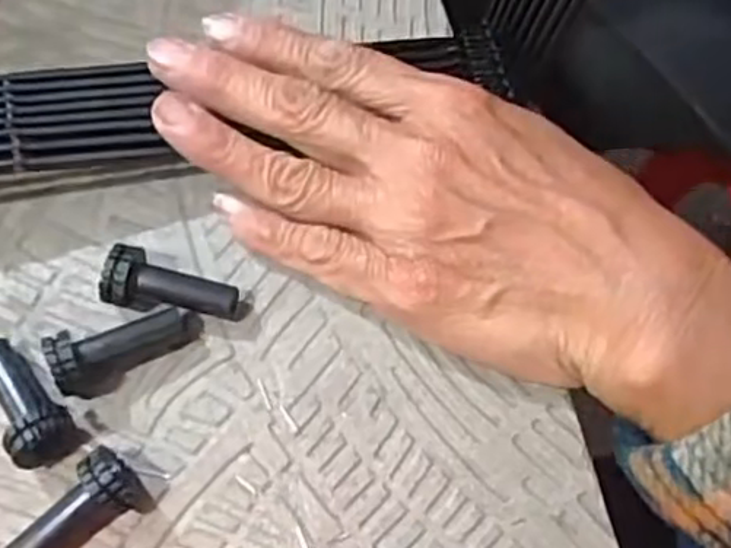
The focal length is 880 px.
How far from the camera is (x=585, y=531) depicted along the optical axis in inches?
9.17

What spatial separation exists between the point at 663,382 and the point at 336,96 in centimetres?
12.0

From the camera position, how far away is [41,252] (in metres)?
0.271

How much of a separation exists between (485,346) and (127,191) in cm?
12.2

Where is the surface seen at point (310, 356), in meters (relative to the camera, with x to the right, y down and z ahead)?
(-0.016, 0.024, 0.254)

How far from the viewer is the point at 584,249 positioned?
231mm

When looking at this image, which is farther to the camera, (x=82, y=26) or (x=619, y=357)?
(x=82, y=26)

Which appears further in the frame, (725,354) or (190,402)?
(190,402)

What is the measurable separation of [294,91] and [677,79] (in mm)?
360

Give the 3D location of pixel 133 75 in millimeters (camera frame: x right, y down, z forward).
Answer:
(-71, -61, 272)

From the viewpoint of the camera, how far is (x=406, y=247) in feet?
0.778

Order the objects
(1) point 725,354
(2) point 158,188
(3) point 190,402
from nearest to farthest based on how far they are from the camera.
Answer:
(1) point 725,354
(3) point 190,402
(2) point 158,188

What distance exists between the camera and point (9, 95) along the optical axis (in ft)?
0.879

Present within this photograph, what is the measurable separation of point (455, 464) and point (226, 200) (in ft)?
0.330

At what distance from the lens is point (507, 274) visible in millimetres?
235

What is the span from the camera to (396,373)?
0.251 meters

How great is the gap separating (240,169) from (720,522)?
0.163 metres

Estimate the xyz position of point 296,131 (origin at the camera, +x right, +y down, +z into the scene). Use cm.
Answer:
(-2.0, -4.1, 25.2)

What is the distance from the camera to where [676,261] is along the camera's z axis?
22.9 cm

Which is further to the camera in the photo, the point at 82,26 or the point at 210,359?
the point at 82,26

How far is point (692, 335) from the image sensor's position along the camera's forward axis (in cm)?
22.3

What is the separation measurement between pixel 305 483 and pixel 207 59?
0.126 metres

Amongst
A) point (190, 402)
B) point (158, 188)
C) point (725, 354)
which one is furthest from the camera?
point (158, 188)
